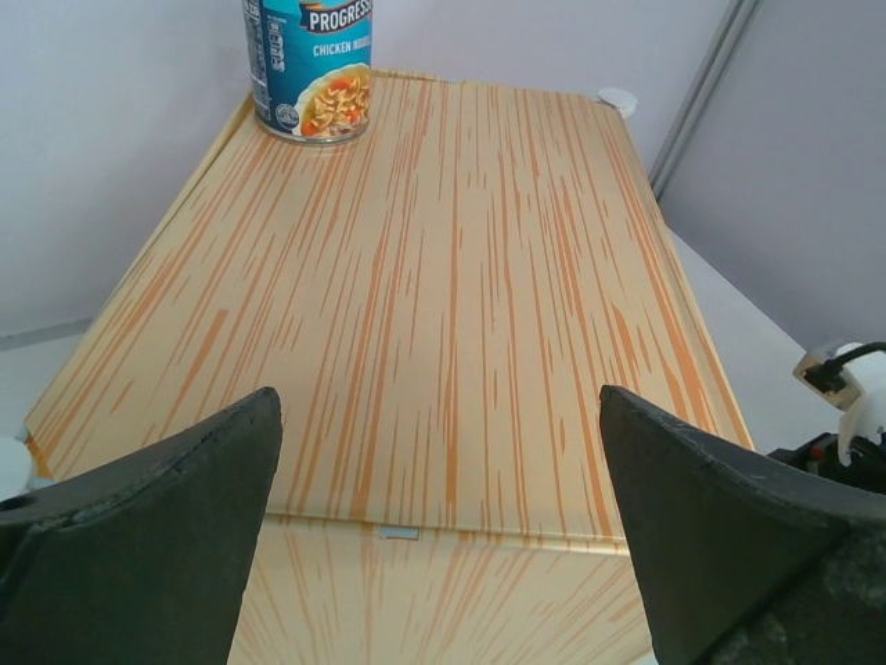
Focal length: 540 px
How far forward until the jaws are level with the small pale-lidded can seen at <309, 47>? In cm, please. Digits only. 27.5
How far must I translate sideways so my jaws align with the small pale-lidded can seen at <309, 47>? In cm, please. 8.3 left
